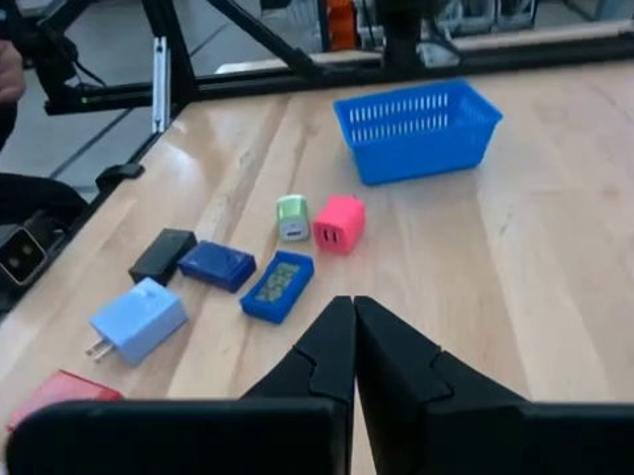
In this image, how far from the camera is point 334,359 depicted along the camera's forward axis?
0.070m

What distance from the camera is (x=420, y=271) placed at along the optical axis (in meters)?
0.349

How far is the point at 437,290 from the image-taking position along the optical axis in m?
0.330

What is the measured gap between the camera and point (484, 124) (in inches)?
16.36

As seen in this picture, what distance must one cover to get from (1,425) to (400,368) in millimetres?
340

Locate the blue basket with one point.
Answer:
(418, 128)

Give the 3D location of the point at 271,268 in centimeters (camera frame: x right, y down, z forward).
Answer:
(-3.8, 2.6, 35.8)

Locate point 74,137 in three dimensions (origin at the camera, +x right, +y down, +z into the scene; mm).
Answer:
(-1694, -696, 2952)

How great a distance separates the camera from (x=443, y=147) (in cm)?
42.7

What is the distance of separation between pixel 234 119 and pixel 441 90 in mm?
309

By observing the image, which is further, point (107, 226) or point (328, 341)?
point (107, 226)

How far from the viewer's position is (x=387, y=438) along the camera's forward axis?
0.243 ft

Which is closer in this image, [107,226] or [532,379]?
[532,379]

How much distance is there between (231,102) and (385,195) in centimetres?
38.5

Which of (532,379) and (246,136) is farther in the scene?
(246,136)

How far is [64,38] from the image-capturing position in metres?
0.735

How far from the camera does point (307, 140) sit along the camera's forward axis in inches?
21.97

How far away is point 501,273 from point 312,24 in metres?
2.538
